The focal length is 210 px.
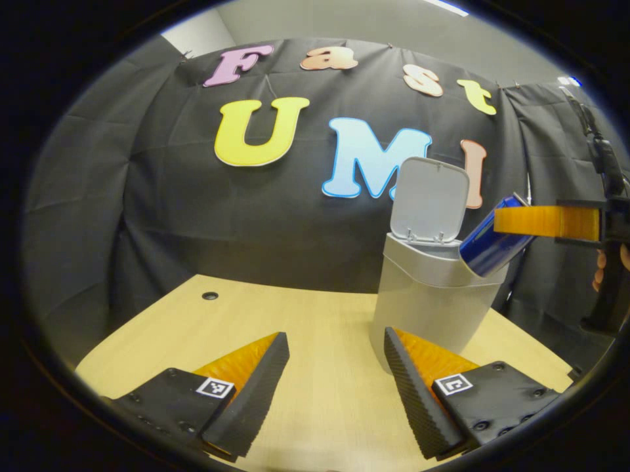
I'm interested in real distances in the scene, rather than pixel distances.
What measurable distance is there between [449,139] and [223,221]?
98.5cm

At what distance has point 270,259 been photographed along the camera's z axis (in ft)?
2.513

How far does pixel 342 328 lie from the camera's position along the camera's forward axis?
536 millimetres

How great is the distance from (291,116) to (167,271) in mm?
910

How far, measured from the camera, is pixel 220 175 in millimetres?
694

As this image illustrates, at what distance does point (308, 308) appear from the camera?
2.105ft

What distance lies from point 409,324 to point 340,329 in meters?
0.269

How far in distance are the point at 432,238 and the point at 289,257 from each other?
493mm

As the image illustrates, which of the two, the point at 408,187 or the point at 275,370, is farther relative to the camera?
the point at 408,187

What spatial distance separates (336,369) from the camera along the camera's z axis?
36.3 centimetres

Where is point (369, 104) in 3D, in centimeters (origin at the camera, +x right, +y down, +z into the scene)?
(19.6, -57.9, 63.8)

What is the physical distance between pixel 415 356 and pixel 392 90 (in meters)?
0.963

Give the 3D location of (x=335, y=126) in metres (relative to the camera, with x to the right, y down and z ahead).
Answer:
(0.061, -0.435, 0.641)

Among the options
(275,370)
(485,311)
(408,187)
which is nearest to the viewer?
(275,370)

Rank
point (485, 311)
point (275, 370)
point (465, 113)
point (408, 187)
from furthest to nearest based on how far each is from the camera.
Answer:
1. point (465, 113)
2. point (408, 187)
3. point (485, 311)
4. point (275, 370)

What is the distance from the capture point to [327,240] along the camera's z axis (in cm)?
74.8

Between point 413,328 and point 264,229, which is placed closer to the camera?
point 413,328

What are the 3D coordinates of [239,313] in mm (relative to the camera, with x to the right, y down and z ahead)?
(-229, 260, 559)

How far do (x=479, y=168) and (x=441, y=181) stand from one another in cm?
47.8

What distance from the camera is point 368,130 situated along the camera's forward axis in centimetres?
64.5

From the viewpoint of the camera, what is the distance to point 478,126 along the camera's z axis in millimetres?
630

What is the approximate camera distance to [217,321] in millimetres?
495
